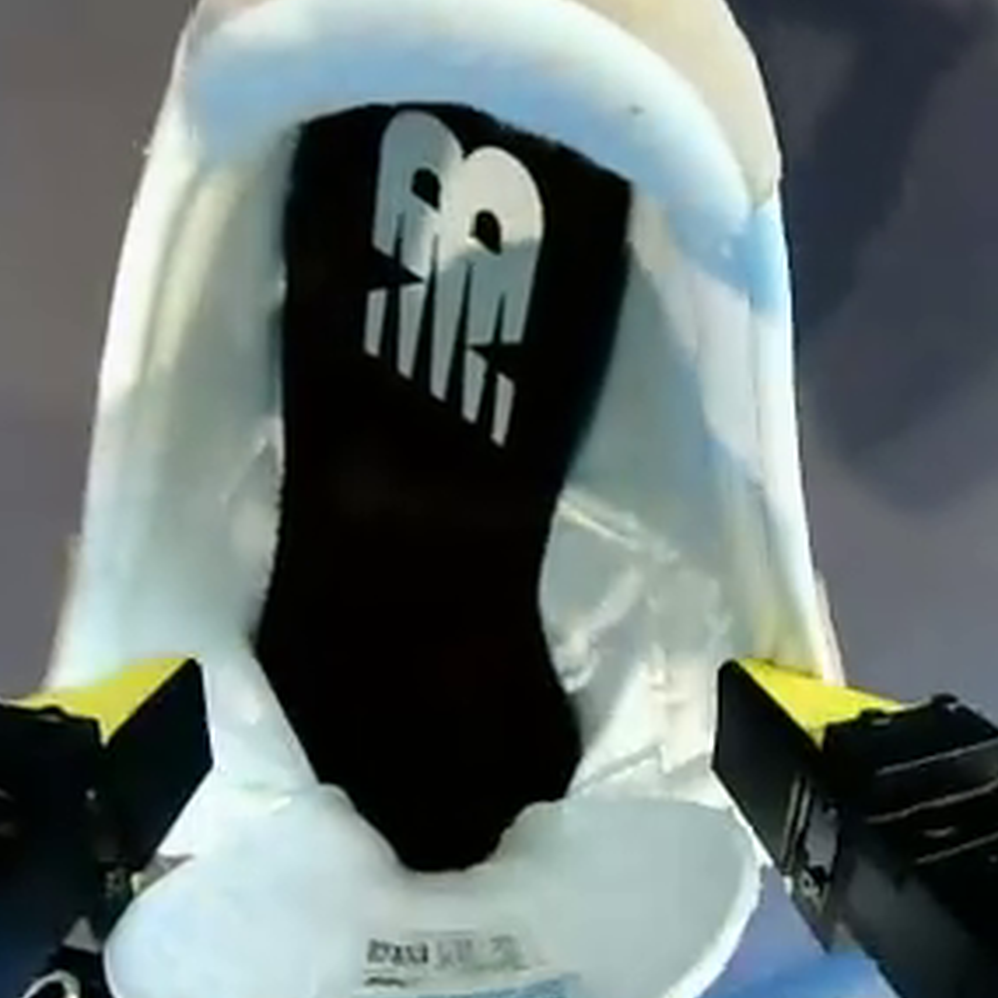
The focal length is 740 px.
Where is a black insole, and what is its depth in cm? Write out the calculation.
Position in the image: (418, 449)
Edge pixels: (281, 472), (560, 500)
Size in the image = sqrt((560 - 281)^2 + (500 - 472)^2) = 280 px
Actual size ≈ 5.4 cm
Distance from the camera = focal length * actual size / size in the image = 740 * 5.4 / 280 = 14.3 cm
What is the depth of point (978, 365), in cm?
17.3
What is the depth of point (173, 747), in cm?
9.2
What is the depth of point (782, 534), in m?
0.094
